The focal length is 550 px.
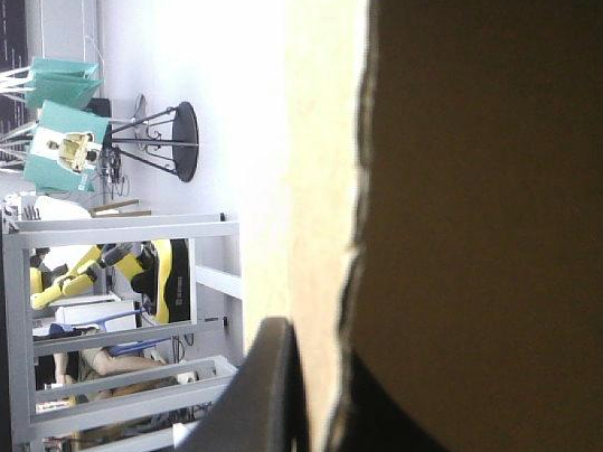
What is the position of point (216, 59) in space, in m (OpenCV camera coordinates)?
(-0.420, -0.822, 2.717)

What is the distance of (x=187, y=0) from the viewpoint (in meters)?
2.966

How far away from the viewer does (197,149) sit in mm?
2942

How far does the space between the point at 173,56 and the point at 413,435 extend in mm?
3329

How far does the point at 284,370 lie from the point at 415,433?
2.6 centimetres

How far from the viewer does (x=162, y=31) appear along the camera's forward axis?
3.277 metres

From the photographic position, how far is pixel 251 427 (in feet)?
0.251

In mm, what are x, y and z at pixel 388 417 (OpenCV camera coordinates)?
(12, 27, 79)

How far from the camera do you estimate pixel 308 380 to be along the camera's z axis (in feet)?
0.302

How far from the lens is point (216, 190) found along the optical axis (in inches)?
109.26

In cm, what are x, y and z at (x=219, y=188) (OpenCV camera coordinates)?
(-40.6, -18.7, 273.9)

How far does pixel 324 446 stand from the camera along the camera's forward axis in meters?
0.072

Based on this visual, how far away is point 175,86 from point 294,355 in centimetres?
325.2

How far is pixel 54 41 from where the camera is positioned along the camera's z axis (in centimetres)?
462.4

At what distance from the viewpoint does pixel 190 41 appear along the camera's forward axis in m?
2.946
